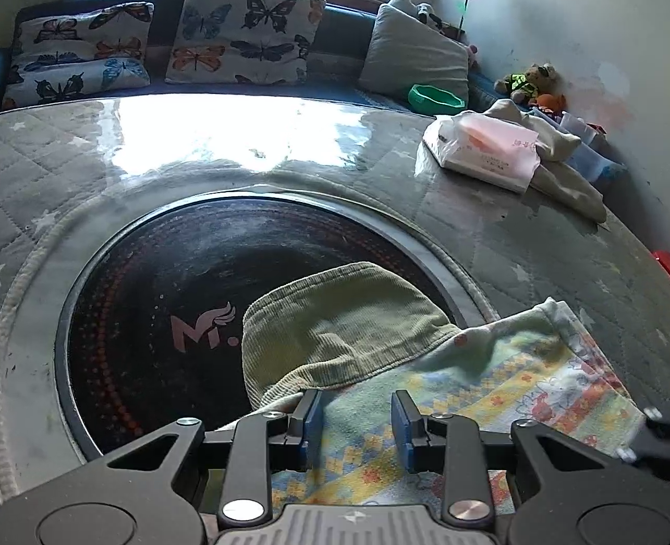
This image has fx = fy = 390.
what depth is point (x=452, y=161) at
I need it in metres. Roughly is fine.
0.40m

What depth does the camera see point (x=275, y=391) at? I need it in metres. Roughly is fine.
0.16m

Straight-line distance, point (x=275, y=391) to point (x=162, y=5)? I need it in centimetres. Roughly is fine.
172cm

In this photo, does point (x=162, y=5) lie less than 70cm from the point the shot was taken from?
no

